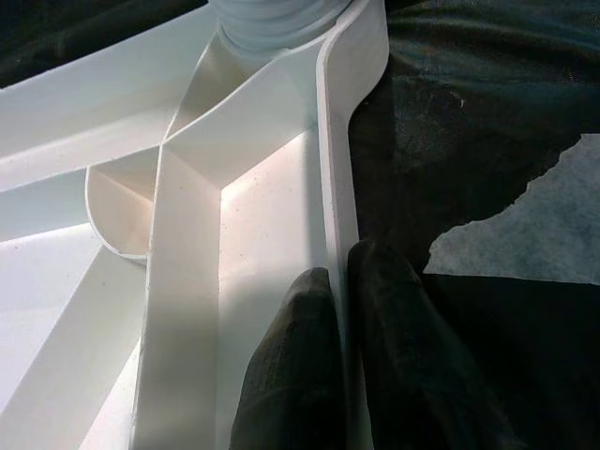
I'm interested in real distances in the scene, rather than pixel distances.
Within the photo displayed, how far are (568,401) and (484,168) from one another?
0.062m

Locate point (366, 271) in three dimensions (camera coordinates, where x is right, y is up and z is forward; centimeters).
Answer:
(1.3, -1.0, 7.8)

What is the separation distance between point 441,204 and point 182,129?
0.091m

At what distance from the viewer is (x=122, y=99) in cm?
21.5

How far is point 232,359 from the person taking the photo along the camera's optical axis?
0.122 meters

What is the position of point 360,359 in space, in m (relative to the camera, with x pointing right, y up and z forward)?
(0.012, -0.029, 0.081)

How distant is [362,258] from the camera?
0.271 feet

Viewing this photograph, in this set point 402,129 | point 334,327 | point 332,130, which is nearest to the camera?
point 334,327

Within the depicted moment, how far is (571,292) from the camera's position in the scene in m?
0.086

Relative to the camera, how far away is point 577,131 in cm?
10.3

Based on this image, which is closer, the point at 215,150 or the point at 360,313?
the point at 360,313

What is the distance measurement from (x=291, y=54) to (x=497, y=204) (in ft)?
0.244

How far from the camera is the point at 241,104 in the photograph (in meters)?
0.130

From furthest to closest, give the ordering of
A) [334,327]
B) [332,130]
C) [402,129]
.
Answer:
[402,129]
[332,130]
[334,327]

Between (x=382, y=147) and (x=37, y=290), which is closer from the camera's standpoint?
(x=382, y=147)

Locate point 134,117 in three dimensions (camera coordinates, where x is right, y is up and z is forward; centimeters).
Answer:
(-9.8, 6.1, 21.9)

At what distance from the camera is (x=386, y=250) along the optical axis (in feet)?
0.277

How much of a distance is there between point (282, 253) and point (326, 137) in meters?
0.047

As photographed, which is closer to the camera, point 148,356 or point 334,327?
point 334,327

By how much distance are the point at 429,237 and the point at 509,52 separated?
0.069m

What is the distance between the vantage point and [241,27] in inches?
4.91

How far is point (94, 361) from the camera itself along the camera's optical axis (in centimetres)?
13.5

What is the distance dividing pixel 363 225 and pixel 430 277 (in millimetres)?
29
